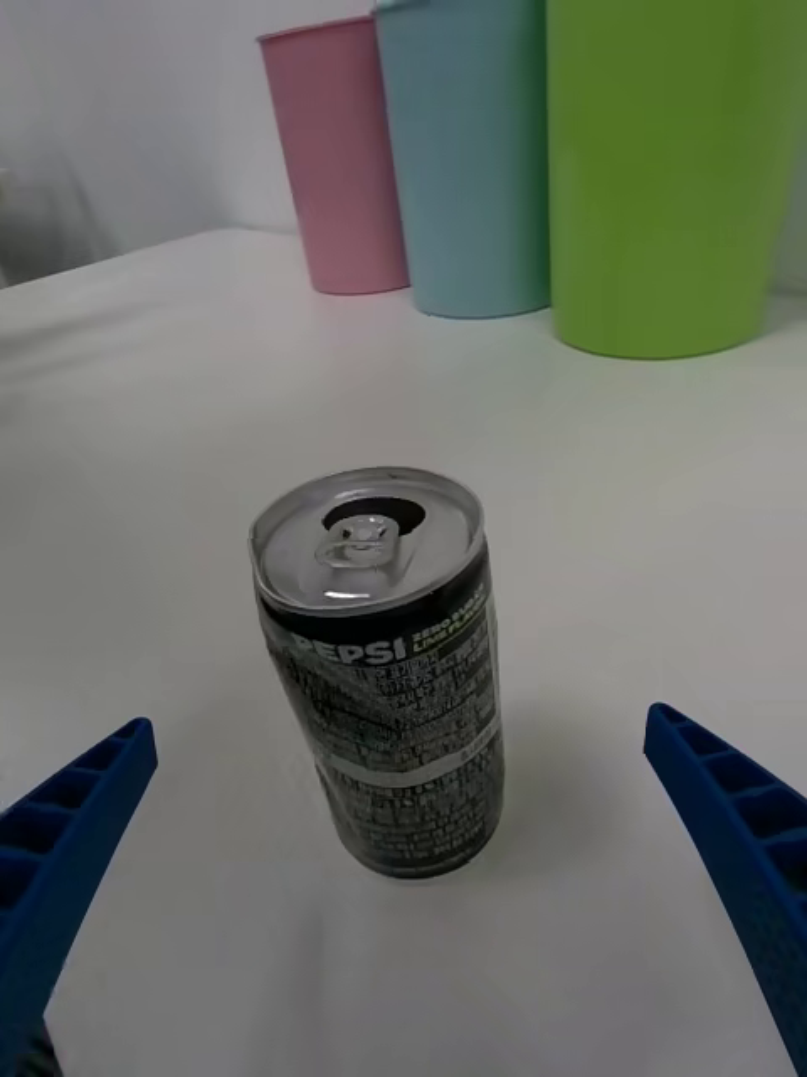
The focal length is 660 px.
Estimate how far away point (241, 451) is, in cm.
41.6
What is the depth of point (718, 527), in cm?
29.3
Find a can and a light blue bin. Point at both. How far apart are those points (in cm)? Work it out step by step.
Can: at (382, 618), depth ≈ 12.5 cm
Light blue bin: at (466, 106), depth ≈ 47.2 cm
Gap in the image plane ≈ 33.4 cm
Depth gap = 47.2 - 12.5 = 34.7 cm
Distance = √(gap in the image plane² + depth gap²) = √(33.4² + 34.7²) = 48.2 cm
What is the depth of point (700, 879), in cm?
17.3
